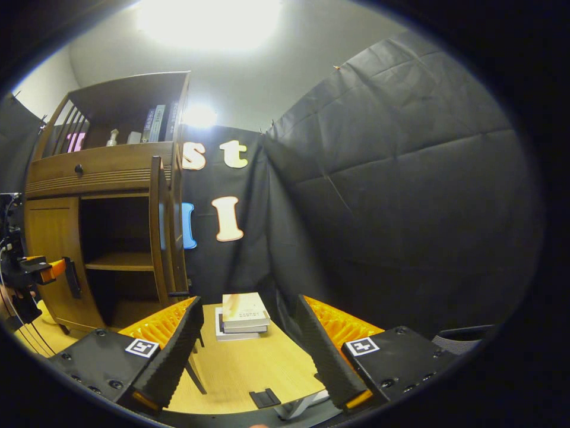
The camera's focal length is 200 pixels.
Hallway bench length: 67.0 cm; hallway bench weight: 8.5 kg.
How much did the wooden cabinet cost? Can't tell from the photo
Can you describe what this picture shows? A wide-angle view past two orange-and-black gripper fingers shows a brown wooden cabinet with an open compartment, a small stack of books on a light wooden surface, and large letters on black fabric behind.
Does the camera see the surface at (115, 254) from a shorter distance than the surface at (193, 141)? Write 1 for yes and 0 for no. 1
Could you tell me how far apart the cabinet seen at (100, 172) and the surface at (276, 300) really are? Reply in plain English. Just about 115.9 cm.
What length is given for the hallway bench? The hallway bench is given as 67.0 cm long.
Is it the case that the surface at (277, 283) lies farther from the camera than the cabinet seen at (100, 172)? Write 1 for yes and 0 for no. 1
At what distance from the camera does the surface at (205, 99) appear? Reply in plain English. Estimated at 121.7 cm.
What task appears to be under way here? Possibly handling or tidying books
